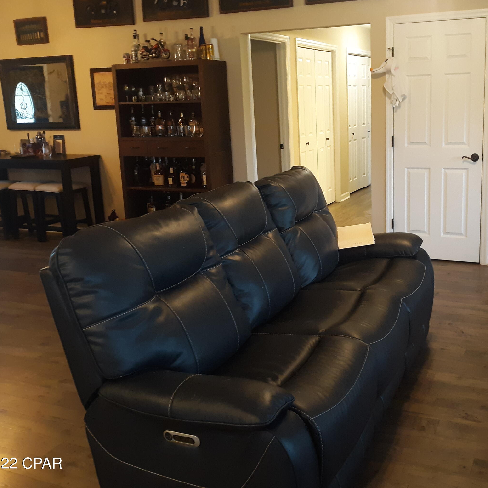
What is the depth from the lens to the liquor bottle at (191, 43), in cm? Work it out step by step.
Edge pixels: (191, 27), (192, 59)
True size parallel to the image plane ≈ 29.0 cm
Size in the image = √((192 − 191)² + (59 − 27)²) = 32 px
Focal length ≈ 580 px
Distance = focal length × true size / size in the image = 580 × 29.0 / 32 = 525.6 cm
